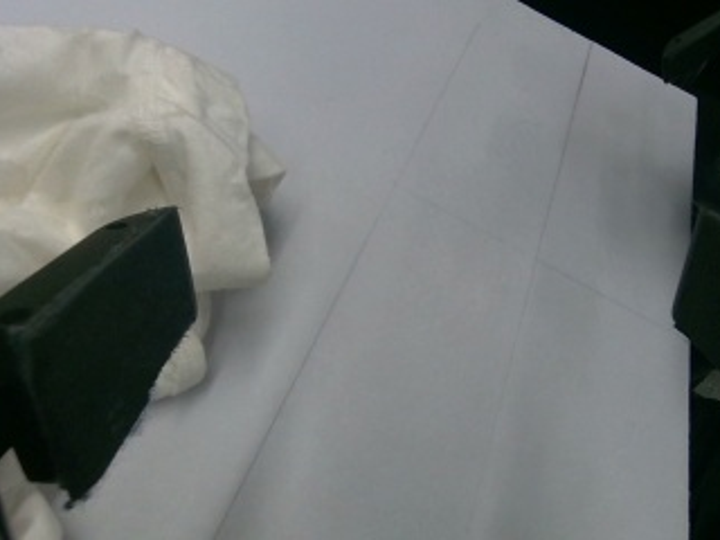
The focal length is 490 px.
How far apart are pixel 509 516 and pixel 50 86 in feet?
0.782

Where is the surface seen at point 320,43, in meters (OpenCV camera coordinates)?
(-0.025, -0.144, 0.314)

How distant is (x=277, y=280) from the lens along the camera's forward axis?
9.09 inches

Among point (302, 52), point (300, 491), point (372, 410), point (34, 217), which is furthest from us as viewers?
point (302, 52)

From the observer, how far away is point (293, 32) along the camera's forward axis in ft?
1.027

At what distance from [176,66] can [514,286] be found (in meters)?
0.190

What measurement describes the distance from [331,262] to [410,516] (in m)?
0.118

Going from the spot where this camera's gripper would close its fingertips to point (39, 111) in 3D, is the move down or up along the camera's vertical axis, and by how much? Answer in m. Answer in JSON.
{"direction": "up", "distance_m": 0.049}

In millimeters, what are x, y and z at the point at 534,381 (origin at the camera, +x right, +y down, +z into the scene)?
(88, 56, 239)

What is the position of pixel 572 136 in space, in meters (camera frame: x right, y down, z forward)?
(0.152, -0.096, 0.337)

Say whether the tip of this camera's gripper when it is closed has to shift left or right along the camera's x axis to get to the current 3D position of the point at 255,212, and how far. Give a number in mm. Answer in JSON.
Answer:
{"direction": "left", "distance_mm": 51}

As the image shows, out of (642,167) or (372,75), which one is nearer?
(372,75)

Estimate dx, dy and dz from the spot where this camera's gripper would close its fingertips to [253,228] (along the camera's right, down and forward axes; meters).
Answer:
(-0.051, -0.010, 0.069)

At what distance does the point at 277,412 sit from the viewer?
203mm

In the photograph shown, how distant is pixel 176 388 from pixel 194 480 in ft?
0.113

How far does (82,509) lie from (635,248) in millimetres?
316

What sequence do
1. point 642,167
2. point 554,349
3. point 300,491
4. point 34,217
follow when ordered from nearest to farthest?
point 34,217
point 300,491
point 554,349
point 642,167

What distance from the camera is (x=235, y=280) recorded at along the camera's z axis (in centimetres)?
17.7

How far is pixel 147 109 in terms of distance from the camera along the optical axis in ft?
0.528

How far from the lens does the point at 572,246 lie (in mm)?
289

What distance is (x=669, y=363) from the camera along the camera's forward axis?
0.265 m

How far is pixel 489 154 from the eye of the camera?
1.007 ft

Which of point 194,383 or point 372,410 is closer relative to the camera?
point 194,383

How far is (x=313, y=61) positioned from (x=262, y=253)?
6.95 inches

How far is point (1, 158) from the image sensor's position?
0.169 m

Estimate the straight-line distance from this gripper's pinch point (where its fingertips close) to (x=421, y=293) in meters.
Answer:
0.142

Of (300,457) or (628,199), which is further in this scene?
(628,199)
